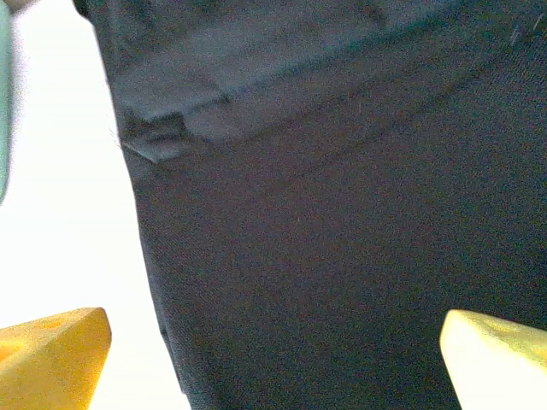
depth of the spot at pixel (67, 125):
30 cm
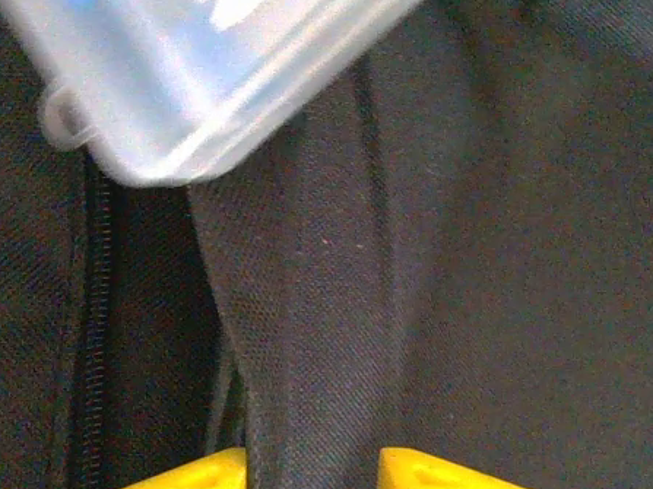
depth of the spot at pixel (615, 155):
22 cm
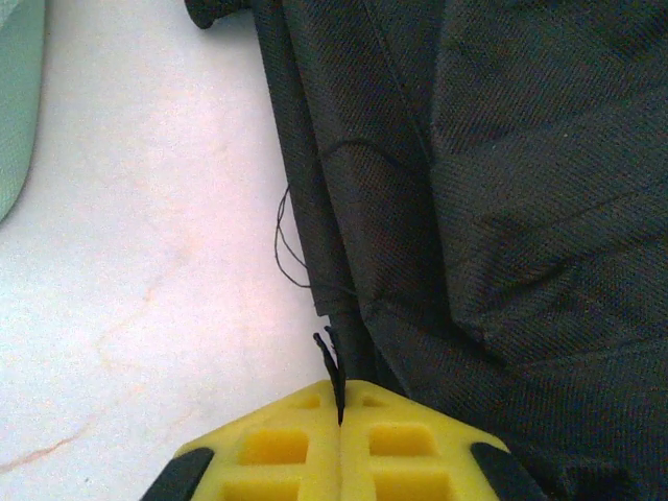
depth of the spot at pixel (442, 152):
10 cm
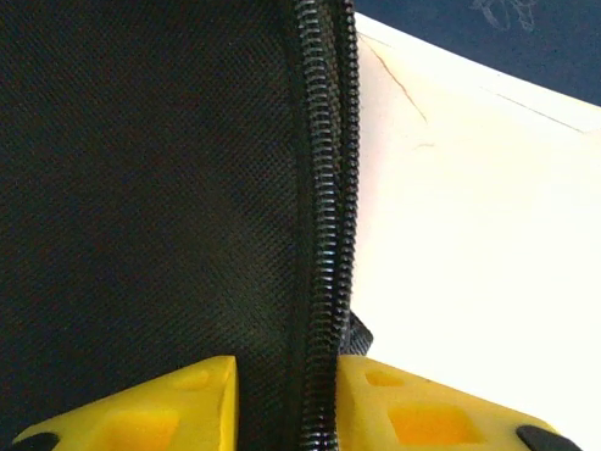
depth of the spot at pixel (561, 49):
18 cm
